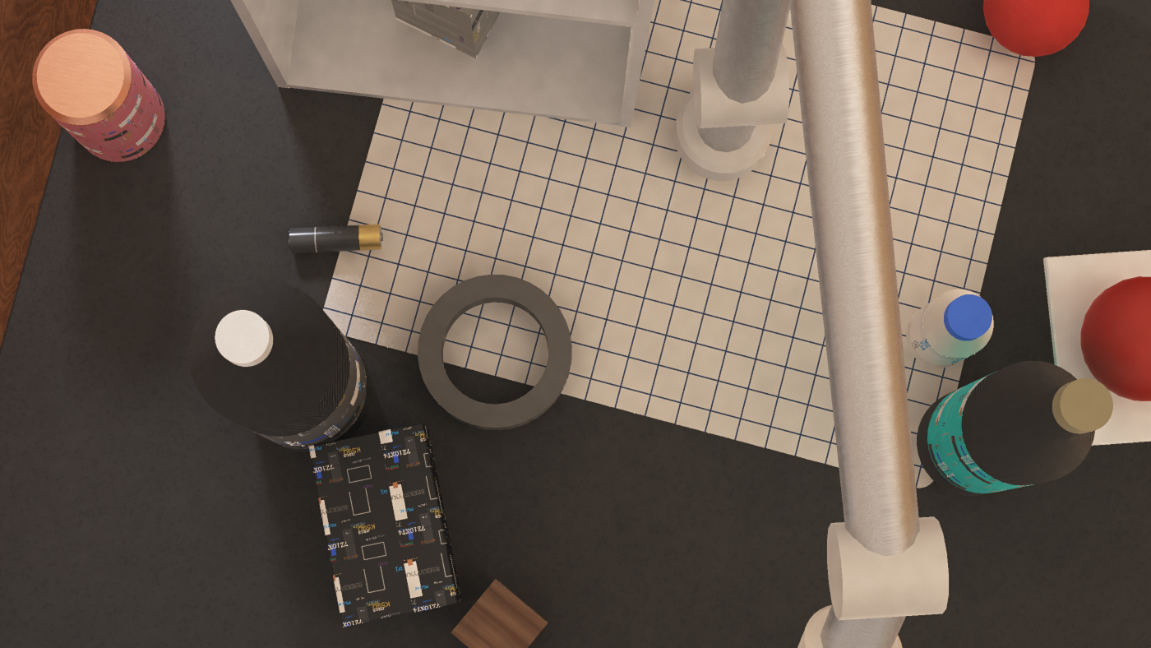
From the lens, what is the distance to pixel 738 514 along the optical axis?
136.6cm

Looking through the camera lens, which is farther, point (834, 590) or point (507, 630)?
point (507, 630)

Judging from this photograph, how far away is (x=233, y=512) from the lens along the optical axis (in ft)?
4.464

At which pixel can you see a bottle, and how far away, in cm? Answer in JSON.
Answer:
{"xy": [1012, 428], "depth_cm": 115.5}

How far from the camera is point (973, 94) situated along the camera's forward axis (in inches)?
55.43

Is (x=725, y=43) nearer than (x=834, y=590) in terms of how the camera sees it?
No

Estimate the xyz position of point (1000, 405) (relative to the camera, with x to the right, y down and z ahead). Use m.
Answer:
(0.259, 0.050, 1.166)

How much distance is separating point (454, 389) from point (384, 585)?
151 mm

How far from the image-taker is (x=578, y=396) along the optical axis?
4.508ft

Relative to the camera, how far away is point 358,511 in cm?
129.2

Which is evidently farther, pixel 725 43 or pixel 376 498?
pixel 376 498

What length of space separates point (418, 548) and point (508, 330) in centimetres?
18.2

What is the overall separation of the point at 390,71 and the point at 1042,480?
0.550 m

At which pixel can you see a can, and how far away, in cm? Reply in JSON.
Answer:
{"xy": [99, 94], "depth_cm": 127.5}

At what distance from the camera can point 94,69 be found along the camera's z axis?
1.277 meters

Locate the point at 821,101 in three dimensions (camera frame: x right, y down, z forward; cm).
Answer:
(12.2, -11.0, 95.0)

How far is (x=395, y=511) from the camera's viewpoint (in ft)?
4.239

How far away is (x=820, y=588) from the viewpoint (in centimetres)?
136.0

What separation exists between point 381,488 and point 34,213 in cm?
58.8
